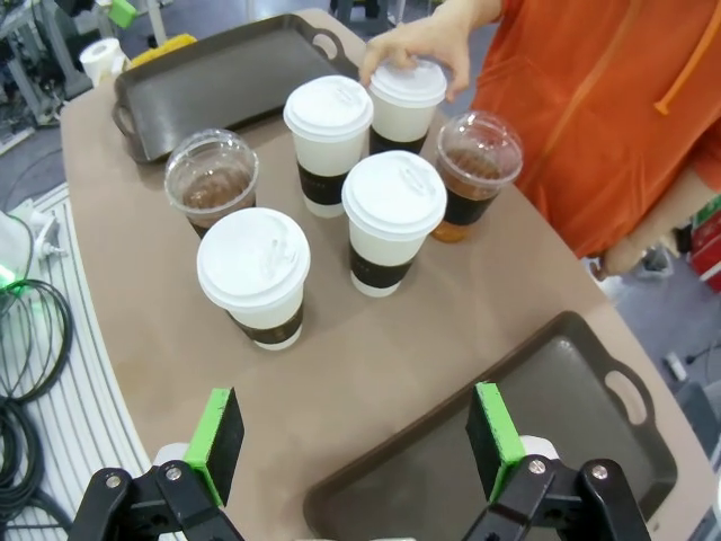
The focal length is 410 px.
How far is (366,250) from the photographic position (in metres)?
0.38

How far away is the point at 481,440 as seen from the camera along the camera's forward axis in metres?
0.12

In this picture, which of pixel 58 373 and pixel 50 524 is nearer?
pixel 50 524

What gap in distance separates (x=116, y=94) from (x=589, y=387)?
87.5 cm

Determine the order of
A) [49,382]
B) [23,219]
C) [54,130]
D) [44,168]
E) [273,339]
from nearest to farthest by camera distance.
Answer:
[273,339] → [49,382] → [23,219] → [44,168] → [54,130]

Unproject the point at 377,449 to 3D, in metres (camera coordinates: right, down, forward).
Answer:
(0.016, 0.163, 0.372)

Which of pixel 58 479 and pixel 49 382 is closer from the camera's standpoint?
pixel 58 479

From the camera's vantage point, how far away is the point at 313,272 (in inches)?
19.06

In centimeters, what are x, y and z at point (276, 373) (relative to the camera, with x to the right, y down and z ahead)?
(-9.2, 10.1, 42.7)

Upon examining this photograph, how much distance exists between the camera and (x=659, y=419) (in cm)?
42.5

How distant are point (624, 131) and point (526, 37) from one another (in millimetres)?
198

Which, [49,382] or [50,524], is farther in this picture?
[49,382]

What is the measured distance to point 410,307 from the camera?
0.47m

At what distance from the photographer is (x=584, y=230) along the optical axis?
58.8cm

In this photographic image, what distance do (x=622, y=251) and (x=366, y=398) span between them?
51.7 cm

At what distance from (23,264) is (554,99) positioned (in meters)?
0.94

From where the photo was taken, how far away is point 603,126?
1.500ft

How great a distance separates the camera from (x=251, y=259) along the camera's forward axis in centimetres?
29.7

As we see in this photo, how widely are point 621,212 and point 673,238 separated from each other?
5.459ft

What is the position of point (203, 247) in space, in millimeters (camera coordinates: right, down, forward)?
(-124, -26, 303)

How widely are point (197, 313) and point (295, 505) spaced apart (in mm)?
241

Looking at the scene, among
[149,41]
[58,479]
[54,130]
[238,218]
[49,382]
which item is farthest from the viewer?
[149,41]

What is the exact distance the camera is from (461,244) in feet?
1.70
